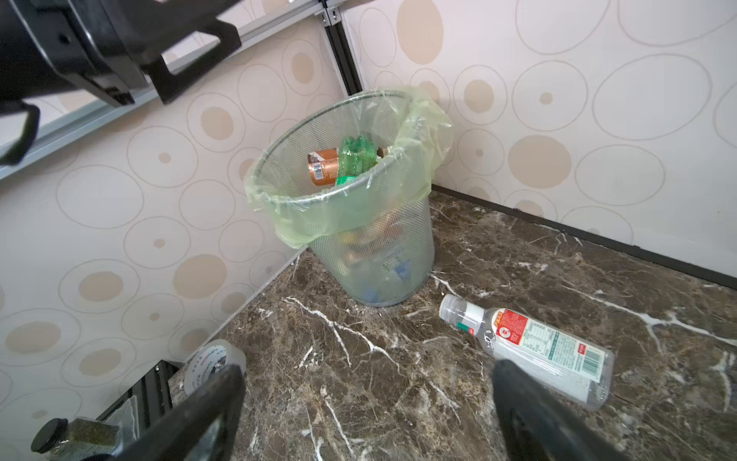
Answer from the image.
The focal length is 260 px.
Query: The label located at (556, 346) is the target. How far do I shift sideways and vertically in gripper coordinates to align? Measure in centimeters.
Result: right: 23.0 centimeters, down: 17.2 centimeters
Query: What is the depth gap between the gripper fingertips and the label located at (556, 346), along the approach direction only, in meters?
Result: 0.161 meters
